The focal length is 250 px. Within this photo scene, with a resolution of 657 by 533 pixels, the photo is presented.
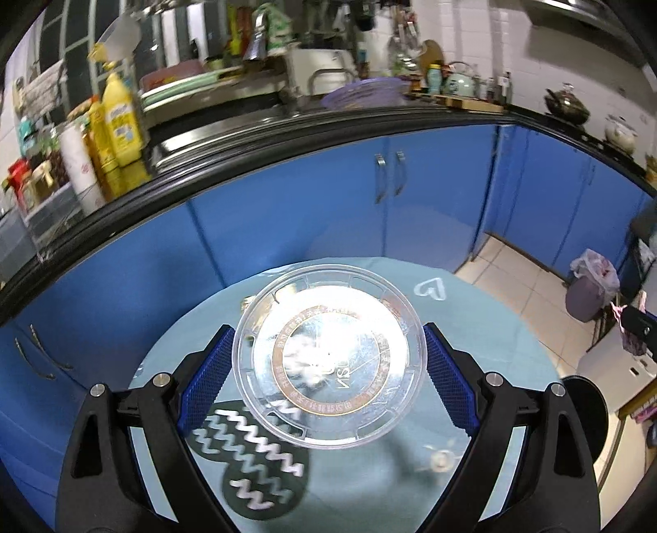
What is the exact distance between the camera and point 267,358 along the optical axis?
0.367ft

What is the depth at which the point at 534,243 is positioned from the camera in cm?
111.3

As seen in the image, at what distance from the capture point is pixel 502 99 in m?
1.041

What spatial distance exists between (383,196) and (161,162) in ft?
1.411

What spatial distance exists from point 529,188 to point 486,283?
0.591 metres

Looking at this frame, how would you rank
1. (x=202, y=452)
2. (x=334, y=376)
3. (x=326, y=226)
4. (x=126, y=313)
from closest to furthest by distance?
1. (x=334, y=376)
2. (x=202, y=452)
3. (x=126, y=313)
4. (x=326, y=226)

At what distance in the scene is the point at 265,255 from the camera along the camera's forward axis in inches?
16.04

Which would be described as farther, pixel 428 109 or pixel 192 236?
pixel 428 109

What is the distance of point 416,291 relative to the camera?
1.096 feet

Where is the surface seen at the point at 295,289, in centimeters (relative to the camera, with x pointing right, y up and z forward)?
(-1.6, -1.3, 12.7)

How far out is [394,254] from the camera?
671mm

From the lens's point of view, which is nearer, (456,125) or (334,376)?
(334,376)

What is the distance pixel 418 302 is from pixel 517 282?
3.825 ft

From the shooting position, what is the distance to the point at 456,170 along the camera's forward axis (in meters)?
0.682

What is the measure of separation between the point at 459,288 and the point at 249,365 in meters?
0.316

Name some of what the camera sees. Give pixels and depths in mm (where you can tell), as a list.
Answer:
- round table [485, 335]: 262 mm
- clear plastic lid [327, 356]

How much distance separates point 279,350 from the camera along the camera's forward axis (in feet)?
0.374

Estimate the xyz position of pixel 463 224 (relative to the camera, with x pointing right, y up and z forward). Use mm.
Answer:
(560, 162, 930)
